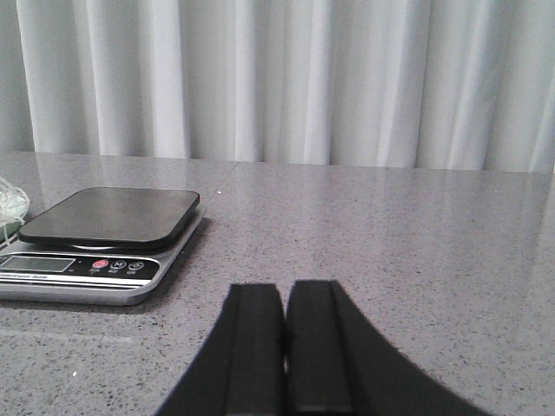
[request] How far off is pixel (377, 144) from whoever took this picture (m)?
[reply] Pixel (377, 144) sits about 0.782 m away.
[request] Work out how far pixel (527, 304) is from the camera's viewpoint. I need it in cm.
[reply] Pixel (527, 304) sits about 34.5 cm away.
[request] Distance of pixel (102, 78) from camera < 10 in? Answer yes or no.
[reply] No.
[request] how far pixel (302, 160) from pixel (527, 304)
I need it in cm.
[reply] They're about 50.8 cm apart.
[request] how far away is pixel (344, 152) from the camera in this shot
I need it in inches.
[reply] The depth is 31.4 in.
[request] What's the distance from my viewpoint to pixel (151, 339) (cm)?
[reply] Pixel (151, 339) sits about 29.1 cm away.
